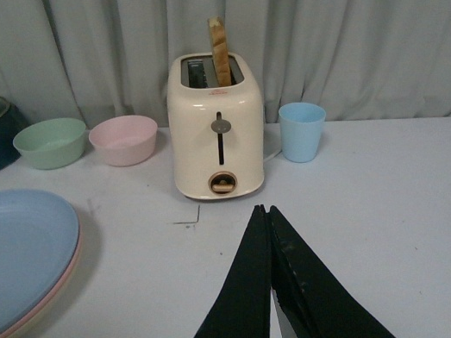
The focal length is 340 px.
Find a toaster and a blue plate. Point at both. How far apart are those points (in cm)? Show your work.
Toaster: pixel (216, 122), depth ≈ 41.4 cm
Blue plate: pixel (13, 238), depth ≈ 43.7 cm
Difference across the image ≈ 30.1 cm
Depth difference = 43.7 - 41.4 = 2.3 cm
Distance = √(difference across the image² + depth difference²) = √(30.1² + 2.3²) = 30.2 cm
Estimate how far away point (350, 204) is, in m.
0.49
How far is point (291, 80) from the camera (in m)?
0.64
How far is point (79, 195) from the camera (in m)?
0.52
